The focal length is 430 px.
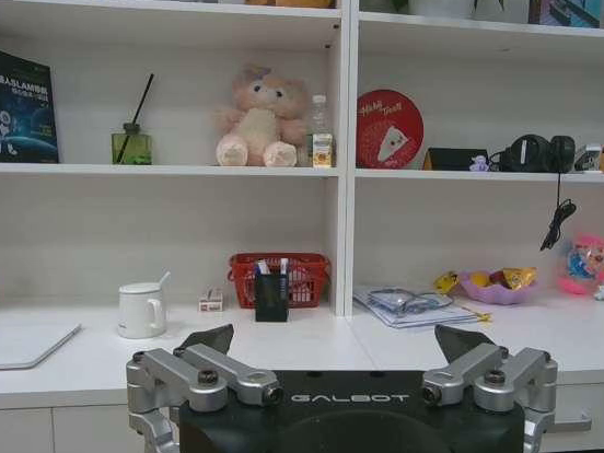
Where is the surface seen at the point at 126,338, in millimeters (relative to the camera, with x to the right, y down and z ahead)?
(-344, 220, 841)

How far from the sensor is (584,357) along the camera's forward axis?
0.77 m

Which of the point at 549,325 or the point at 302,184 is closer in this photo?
the point at 549,325

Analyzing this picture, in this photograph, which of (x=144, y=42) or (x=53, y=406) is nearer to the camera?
(x=53, y=406)

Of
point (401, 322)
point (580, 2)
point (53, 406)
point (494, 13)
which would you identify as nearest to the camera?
point (53, 406)

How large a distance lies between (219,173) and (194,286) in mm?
400

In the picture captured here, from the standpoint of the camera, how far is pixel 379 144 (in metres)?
1.13

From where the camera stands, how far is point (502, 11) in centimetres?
117.0

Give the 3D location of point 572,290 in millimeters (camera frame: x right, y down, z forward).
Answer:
(791, 187, 1215)

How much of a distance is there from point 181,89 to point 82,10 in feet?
0.94

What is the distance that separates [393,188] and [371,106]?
0.24 meters

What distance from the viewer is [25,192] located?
1144 millimetres

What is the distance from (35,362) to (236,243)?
58.4cm

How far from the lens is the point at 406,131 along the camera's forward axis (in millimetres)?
1137

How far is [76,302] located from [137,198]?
1.015ft

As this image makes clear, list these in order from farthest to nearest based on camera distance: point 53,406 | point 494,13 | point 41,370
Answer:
1. point 494,13
2. point 41,370
3. point 53,406

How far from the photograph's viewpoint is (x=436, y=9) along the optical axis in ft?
3.25

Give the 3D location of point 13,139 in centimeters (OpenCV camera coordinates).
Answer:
(-66.7, -20.1, 100.6)

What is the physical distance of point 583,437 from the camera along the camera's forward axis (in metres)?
0.73

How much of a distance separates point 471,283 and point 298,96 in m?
0.67

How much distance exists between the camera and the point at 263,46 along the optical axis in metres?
1.13

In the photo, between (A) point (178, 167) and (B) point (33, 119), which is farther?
(B) point (33, 119)

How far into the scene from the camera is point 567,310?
1.06 metres
